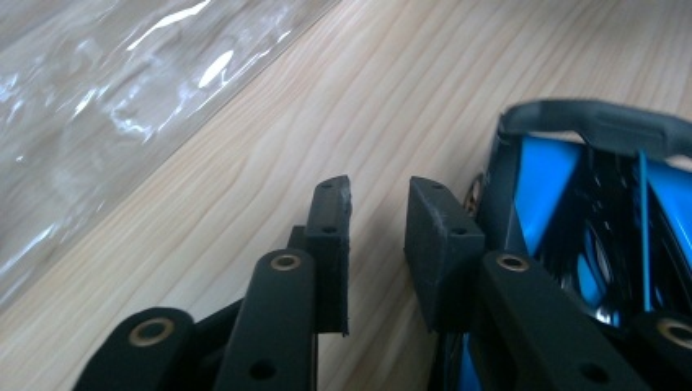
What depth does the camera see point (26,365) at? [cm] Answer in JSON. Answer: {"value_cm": 10.7}
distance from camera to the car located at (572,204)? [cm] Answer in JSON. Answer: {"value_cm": 7.6}
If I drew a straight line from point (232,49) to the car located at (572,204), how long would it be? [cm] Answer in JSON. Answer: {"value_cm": 14.0}
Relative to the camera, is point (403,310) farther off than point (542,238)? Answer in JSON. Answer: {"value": true}
